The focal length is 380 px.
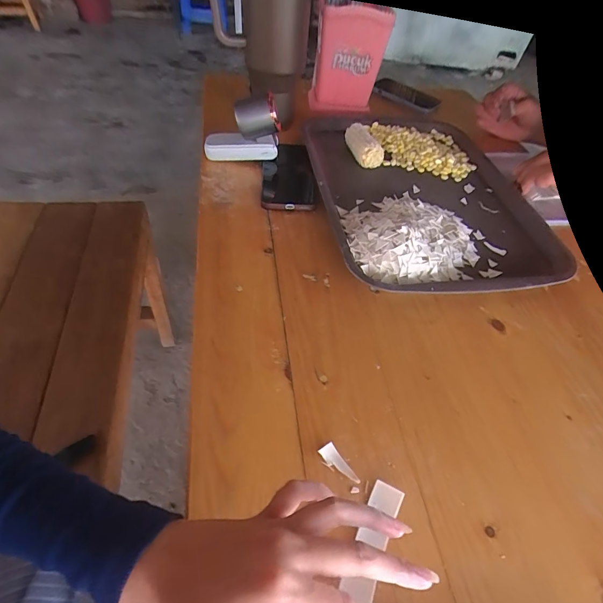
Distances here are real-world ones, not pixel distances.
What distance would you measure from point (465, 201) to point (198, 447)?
1.601ft

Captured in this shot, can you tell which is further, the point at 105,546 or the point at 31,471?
the point at 31,471

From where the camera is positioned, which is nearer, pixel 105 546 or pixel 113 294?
pixel 105 546

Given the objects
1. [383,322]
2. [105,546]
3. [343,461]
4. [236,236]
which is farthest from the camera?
[236,236]

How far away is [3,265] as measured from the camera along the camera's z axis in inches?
27.40

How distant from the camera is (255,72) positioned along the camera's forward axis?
0.592 meters

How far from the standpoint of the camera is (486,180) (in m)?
0.598

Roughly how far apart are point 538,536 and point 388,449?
123 mm

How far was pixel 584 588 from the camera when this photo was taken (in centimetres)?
26.6

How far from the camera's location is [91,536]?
0.215m

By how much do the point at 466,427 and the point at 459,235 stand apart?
0.842 feet

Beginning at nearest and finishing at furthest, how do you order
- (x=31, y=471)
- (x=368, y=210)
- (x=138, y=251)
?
(x=31, y=471) → (x=368, y=210) → (x=138, y=251)

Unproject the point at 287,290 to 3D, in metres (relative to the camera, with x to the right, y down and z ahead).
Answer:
(-0.015, -0.012, 0.418)

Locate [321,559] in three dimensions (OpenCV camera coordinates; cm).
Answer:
(1.1, 13.9, 20.2)

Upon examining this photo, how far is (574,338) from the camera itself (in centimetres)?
41.2

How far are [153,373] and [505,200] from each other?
986 mm

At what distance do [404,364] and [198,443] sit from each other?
8.07 inches

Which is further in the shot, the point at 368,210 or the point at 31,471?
the point at 368,210

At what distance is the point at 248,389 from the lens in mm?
337

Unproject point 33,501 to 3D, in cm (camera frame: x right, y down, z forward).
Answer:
(-16.2, 12.1, 22.7)

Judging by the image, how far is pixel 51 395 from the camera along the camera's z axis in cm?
54.1

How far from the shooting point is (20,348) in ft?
1.935

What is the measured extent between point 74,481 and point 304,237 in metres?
0.341
